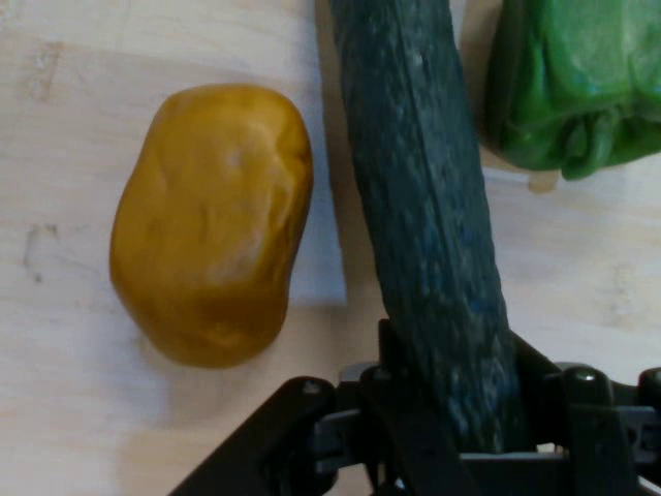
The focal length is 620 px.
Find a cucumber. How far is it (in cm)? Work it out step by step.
Pixel: (411, 131)
Edges: (370, 234), (489, 213)
Size in the image = √((489 − 370)² + (234 − 213)²) = 121 px
Real size ≈ 2.9 cm
Distance = focal length × real size ÷ size in the image = 620 × 2.9 ÷ 121 = 14.9 cm
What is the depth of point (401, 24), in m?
0.149
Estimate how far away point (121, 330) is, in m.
0.219
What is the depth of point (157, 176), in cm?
18.7
